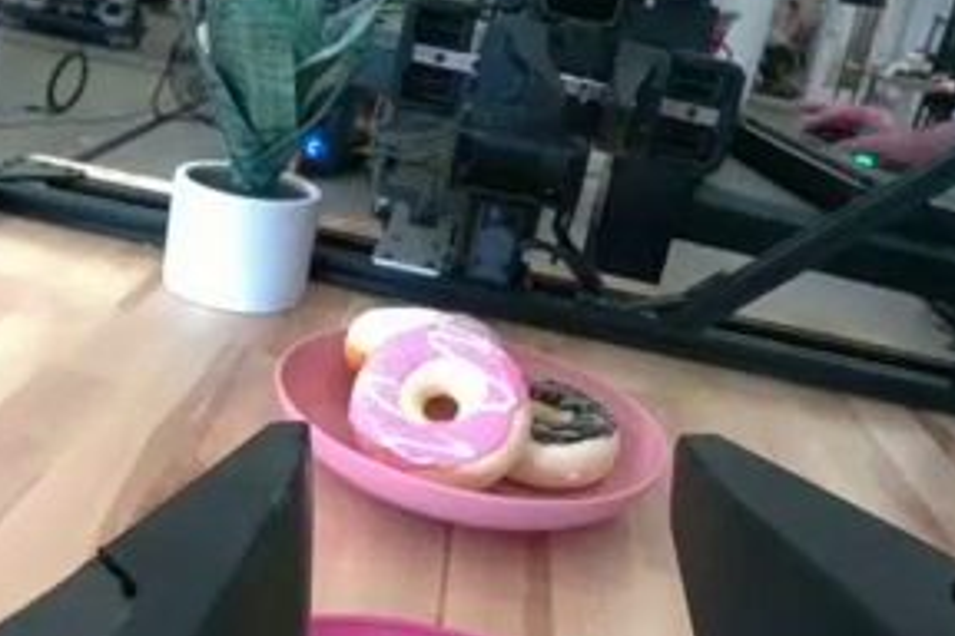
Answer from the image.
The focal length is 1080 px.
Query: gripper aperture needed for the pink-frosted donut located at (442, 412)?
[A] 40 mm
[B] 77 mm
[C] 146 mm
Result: [B] 77 mm
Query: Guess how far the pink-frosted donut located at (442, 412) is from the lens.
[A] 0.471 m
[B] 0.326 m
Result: [A] 0.471 m
